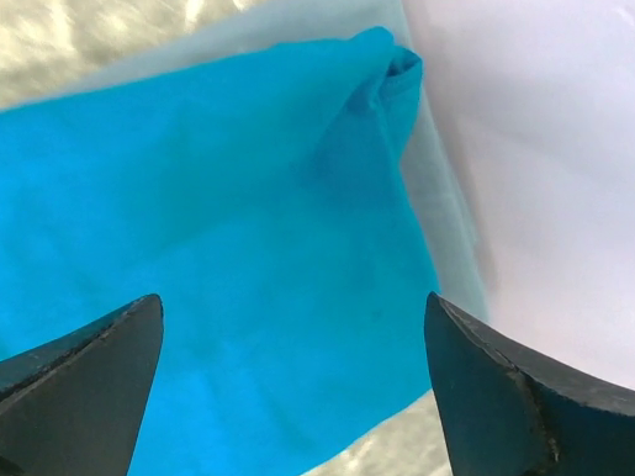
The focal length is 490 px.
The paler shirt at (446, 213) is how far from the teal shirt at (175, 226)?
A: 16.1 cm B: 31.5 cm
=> A
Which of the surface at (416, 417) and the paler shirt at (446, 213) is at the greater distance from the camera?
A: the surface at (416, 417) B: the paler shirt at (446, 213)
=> A
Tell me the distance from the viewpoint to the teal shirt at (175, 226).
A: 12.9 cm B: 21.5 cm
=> B
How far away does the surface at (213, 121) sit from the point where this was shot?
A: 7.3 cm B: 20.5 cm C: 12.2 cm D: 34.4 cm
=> B
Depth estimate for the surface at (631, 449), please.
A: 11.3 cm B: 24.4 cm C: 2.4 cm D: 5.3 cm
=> D
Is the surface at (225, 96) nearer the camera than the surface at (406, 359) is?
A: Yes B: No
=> A
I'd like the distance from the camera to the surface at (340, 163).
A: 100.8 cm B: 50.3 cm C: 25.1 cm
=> C
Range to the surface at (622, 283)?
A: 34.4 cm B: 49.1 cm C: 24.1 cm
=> C
